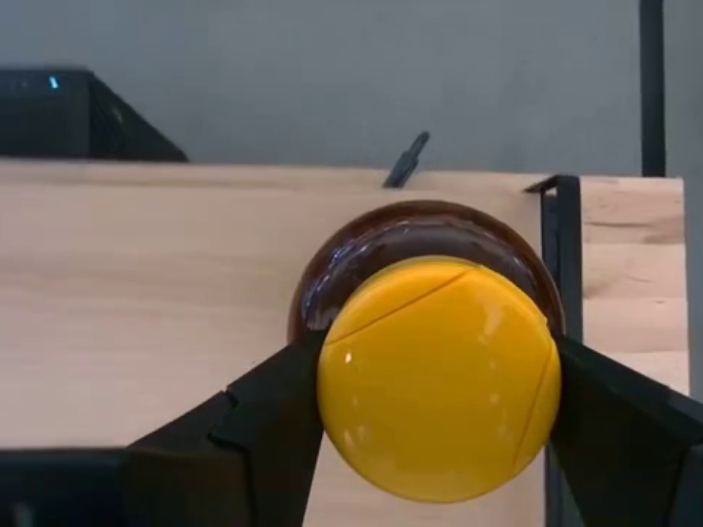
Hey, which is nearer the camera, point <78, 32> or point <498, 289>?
point <498, 289>

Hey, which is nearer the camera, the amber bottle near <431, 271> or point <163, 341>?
amber bottle near <431, 271>

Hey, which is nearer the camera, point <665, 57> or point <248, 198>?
point <248, 198>

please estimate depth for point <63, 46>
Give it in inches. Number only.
48.0

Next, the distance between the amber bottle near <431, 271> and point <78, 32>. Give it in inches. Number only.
56.6

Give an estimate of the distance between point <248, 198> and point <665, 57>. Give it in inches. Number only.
59.1

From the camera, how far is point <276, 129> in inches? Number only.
47.9

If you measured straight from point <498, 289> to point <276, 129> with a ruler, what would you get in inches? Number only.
47.3

